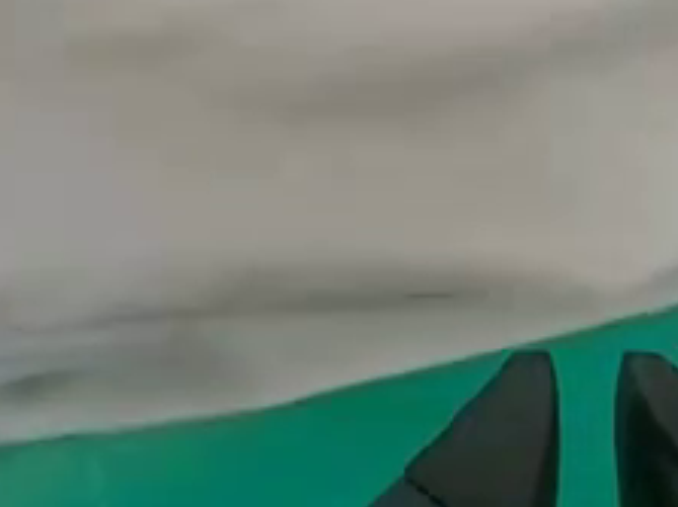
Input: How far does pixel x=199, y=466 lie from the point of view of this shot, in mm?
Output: Around 159 mm
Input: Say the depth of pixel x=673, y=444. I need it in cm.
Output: Around 7.8 cm
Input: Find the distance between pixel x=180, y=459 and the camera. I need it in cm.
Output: Around 15.9 cm
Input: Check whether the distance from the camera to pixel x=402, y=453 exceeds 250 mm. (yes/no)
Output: No
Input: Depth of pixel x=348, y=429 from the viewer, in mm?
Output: Around 158 mm
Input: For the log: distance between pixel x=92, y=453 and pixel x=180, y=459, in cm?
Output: Around 1.4 cm
